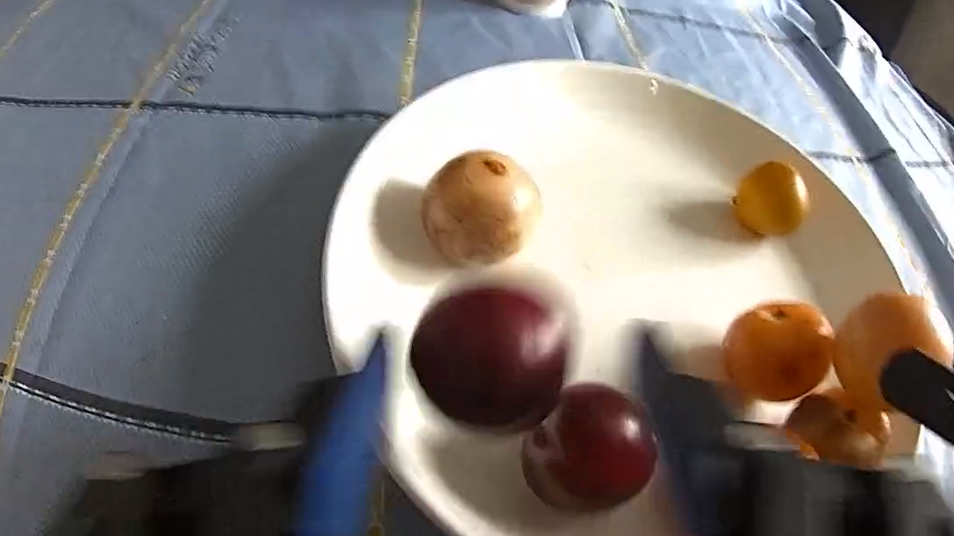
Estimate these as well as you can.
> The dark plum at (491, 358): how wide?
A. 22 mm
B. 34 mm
B
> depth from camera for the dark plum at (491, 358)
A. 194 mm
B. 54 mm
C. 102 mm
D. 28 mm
C
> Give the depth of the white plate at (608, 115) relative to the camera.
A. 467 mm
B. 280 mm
B
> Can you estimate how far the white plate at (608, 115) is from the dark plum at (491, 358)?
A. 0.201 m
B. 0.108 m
A
